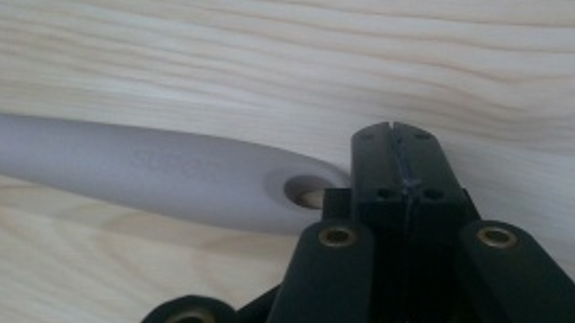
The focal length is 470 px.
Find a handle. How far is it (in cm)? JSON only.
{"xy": [103, 165], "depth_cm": 12.7}
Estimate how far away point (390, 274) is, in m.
0.08
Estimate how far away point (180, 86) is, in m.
0.14
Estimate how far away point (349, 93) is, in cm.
13.1
